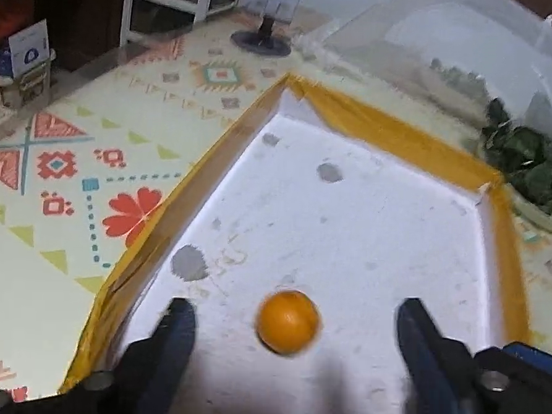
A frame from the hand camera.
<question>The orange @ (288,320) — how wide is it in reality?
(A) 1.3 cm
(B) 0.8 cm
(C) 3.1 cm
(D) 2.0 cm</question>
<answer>C</answer>
